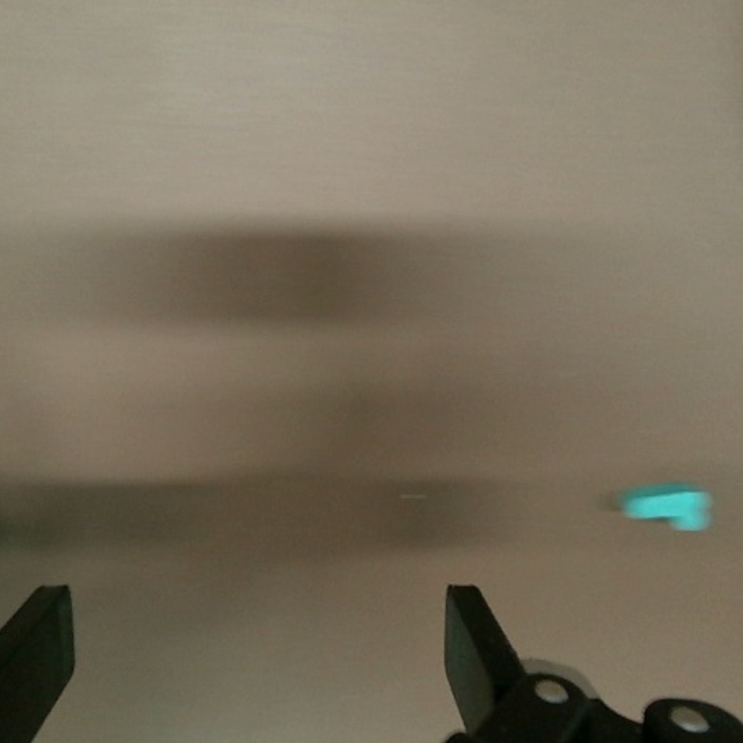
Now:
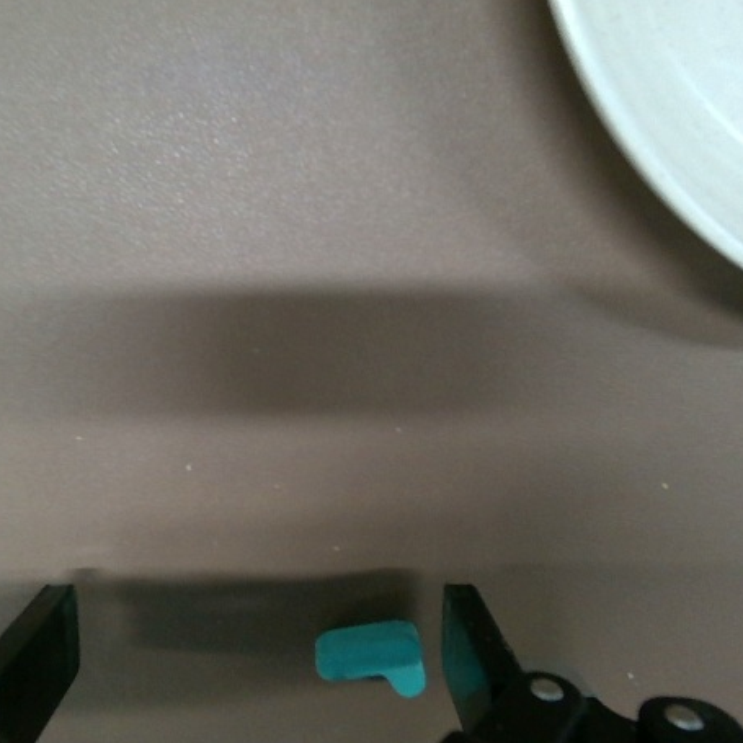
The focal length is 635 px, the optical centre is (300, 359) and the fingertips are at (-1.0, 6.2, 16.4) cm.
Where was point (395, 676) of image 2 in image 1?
[673, 517]
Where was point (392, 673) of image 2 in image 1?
[674, 514]
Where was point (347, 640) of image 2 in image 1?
[641, 494]
